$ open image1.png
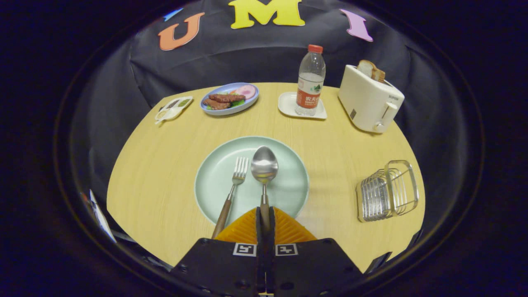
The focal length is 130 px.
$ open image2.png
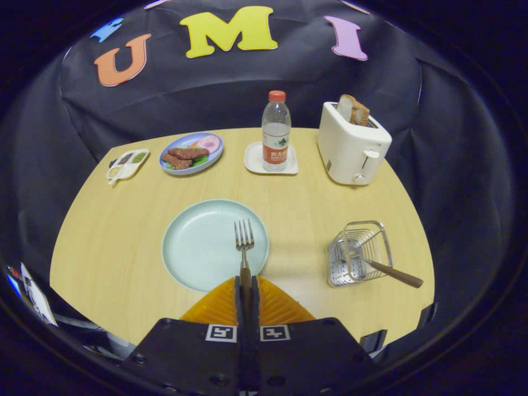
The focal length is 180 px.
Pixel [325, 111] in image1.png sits 0.356 m from the camera.
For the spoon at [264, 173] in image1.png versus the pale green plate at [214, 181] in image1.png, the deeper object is the pale green plate.
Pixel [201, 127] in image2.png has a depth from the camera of 0.690 m.
